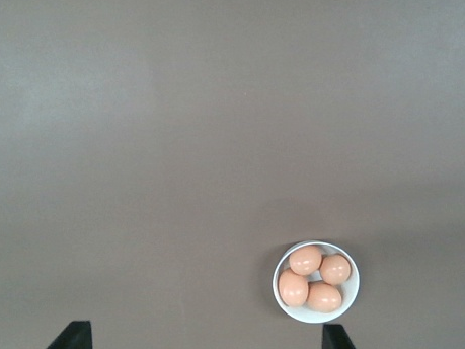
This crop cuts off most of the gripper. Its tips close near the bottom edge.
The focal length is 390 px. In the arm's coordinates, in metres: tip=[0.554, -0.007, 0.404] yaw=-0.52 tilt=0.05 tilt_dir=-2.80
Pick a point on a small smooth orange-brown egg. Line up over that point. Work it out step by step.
Small smooth orange-brown egg: at (336, 268)
Where the gripper would land: (234, 188)
Offset right in the picture ≈ 0.137 m
Offset up in the picture ≈ -0.102 m
Picture right, in the arm's axes = (cos(yaw), sin(yaw)) = (cos(-0.52), sin(-0.52)) = (0.868, -0.497)
Picture up, in the arm's axes = (-sin(yaw), cos(yaw)) = (0.497, 0.868)
Move = offset right * picture right + offset up * picture up = 0.137 * (0.868, -0.497) + (-0.102) * (0.497, 0.868) = (0.068, -0.157) m
New position = tip + move = (0.554, -0.007) + (0.068, -0.157) = (0.622, -0.164) m
Length of the move = sqrt(0.068^2 + (-0.157)^2) = 0.171 m
Lined up already (within 0.02 m)? 0.171 >= 0.02, so no
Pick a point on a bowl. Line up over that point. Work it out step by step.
Bowl: at (302, 313)
Where the gripper would land: (234, 188)
Offset right in the picture ≈ 0.092 m
Offset up in the picture ≈ -0.169 m
Picture right, in the arm's axes = (cos(yaw), sin(yaw)) = (cos(-0.52), sin(-0.52)) = (0.868, -0.497)
Picture up, in the arm's axes = (-sin(yaw), cos(yaw)) = (0.497, 0.868)
Move = offset right * picture right + offset up * picture up = 0.092 * (0.868, -0.497) + (-0.169) * (0.497, 0.868) = (-0.004, -0.192) m
New position = tip + move = (0.554, -0.007) + (-0.004, -0.192) = (0.550, -0.199) m
Length of the move = sqrt((-0.004)^2 + (-0.192)^2) = 0.192 m
Lined up already (within 0.02 m)? 0.192 >= 0.02, so no
